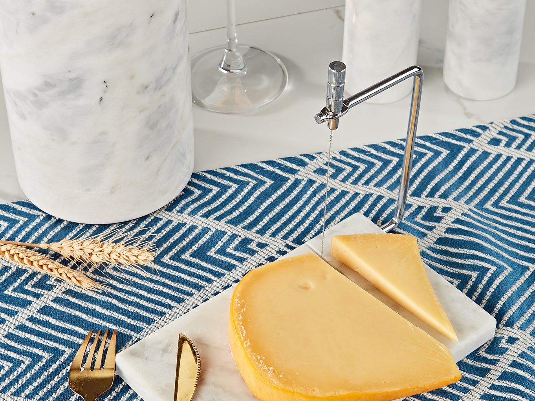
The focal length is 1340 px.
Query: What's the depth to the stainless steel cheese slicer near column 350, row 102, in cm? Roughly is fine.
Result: 79 centimetres.
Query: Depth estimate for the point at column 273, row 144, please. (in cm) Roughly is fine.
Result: 97 centimetres.
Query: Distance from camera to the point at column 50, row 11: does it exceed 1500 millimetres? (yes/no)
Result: No.
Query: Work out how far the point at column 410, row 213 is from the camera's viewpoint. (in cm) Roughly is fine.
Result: 91 centimetres.
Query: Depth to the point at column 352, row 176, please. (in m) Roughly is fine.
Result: 0.94 metres.
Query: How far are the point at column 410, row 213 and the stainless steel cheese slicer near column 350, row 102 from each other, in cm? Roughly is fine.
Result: 15 centimetres.
